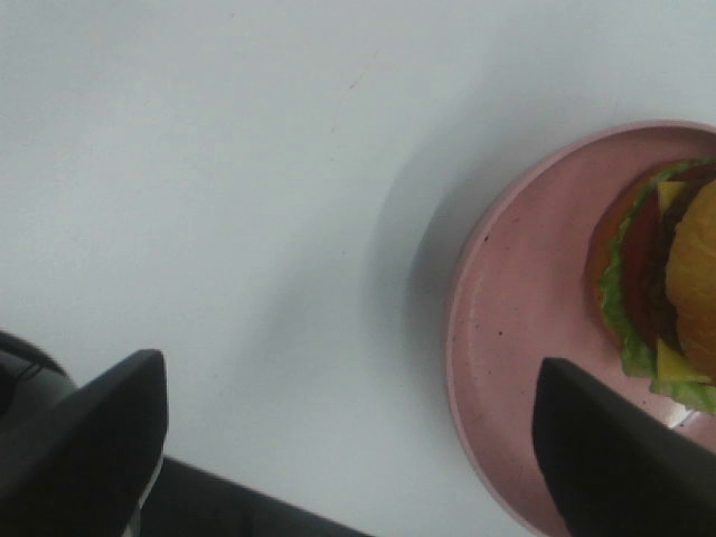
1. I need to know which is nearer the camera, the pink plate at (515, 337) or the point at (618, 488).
The point at (618, 488)
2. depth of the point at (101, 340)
About 23.4 centimeters
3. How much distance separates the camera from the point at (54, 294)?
About 23.0 centimeters
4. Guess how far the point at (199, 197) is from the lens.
About 23.6 centimeters
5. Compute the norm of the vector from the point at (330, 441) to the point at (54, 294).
About 13.2 centimeters
